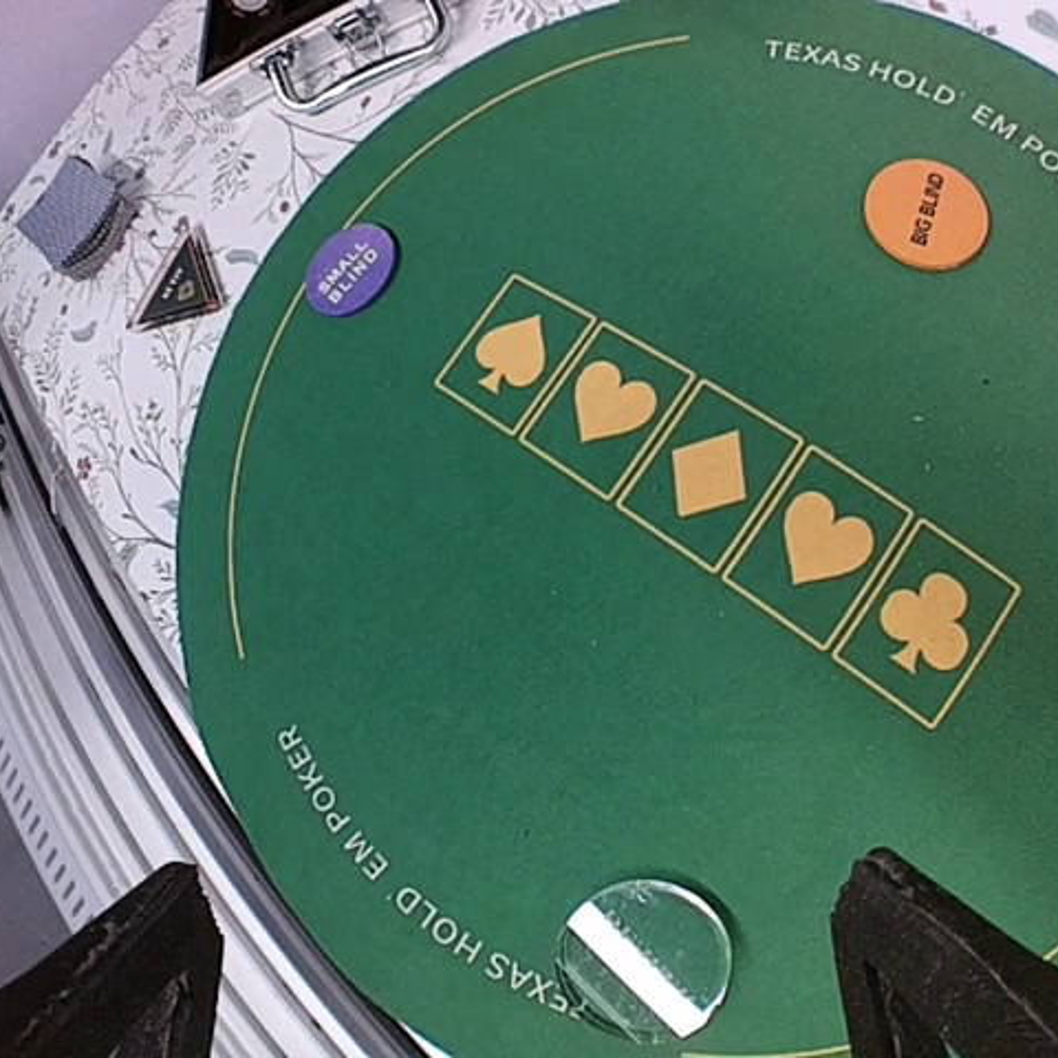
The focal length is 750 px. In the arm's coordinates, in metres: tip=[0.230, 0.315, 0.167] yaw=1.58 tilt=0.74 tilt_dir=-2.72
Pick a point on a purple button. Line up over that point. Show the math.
Purple button: pixel (353, 265)
Where the gripper would land: (687, 778)
Gap right in the picture: about -0.130 m
Gap up in the picture: about 0.216 m
Picture right, in the arm's axes = (cos(yaw), sin(yaw)) = (cos(1.58), sin(1.58)) = (-0.009, 1.000)
Picture up, in the arm's axes = (-sin(yaw), cos(yaw)) = (-1.000, -0.009)
Move = gap right * picture right + gap up * picture up = -0.130 * (-0.009, 1.000) + 0.216 * (-1.000, -0.009) = (-0.215, -0.132) m
Goal = tip + move = (0.230, 0.315) + (-0.215, -0.132) = (0.015, 0.183) m
Length of the move = sqrt((-0.215)^2 + (-0.132)^2) = 0.252 m
Lined up already (within 0.02 m)? 0.252 >= 0.02, so no
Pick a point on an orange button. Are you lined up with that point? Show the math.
Orange button: pixel (926, 214)
Where the gripper would land: (687, 778)
Gap right in the picture: about 0.110 m
Gap up in the picture: about 0.192 m
Picture right, in the arm's axes = (cos(yaw), sin(yaw)) = (cos(1.58), sin(1.58)) = (-0.009, 1.000)
Picture up, in the arm's axes = (-sin(yaw), cos(yaw)) = (-1.000, -0.009)
Move = gap right * picture right + gap up * picture up = 0.110 * (-0.009, 1.000) + 0.192 * (-1.000, -0.009) = (-0.193, 0.108) m
Goal = tip + move = (0.230, 0.315) + (-0.193, 0.108) = (0.037, 0.423) m
Length of the move = sqrt((-0.193)^2 + 0.108^2) = 0.221 m
Lined up (within 0.02 m)? 0.221 >= 0.02, so no
